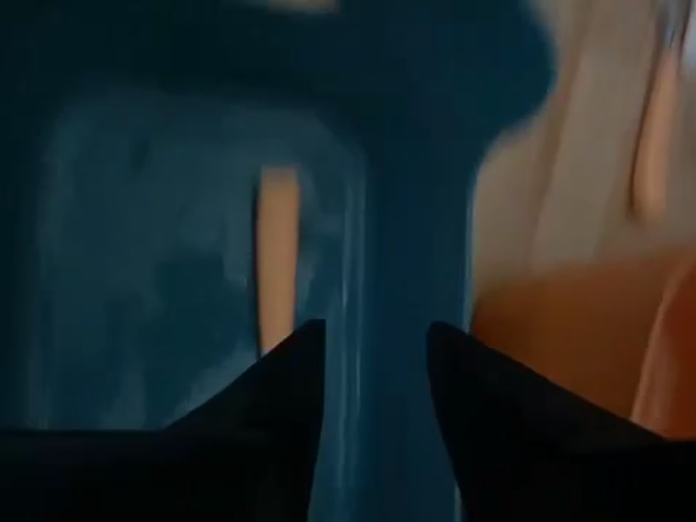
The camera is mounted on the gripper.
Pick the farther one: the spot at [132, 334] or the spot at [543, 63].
The spot at [132, 334]
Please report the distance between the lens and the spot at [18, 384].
Roughly 7.2 in
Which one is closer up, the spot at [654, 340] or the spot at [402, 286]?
The spot at [654, 340]
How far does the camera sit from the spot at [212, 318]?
Roughly 8.5 in
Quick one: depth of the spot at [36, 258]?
Roughly 7.6 in
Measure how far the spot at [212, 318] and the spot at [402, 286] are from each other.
Roughly 3.5 in
